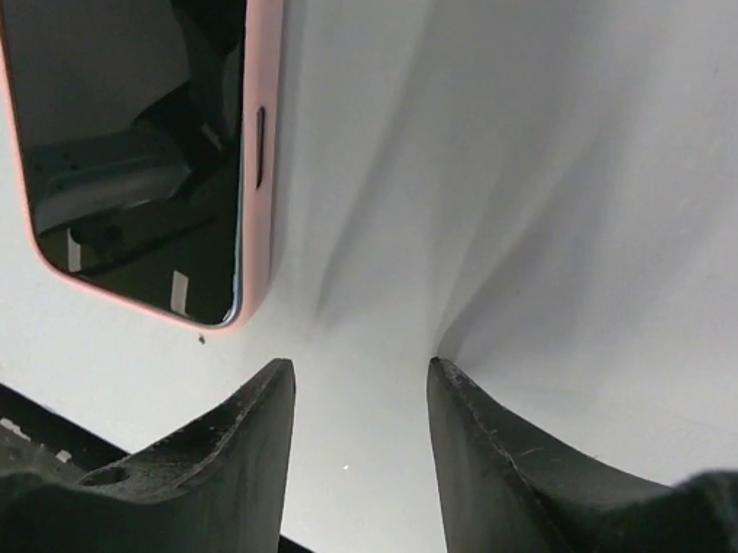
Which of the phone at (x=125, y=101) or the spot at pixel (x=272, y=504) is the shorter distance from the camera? The spot at pixel (x=272, y=504).
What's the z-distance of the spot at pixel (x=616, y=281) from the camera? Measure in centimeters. Around 13.1cm.
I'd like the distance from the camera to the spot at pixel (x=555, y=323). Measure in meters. Around 0.140m.
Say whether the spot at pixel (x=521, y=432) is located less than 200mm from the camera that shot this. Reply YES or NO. YES.
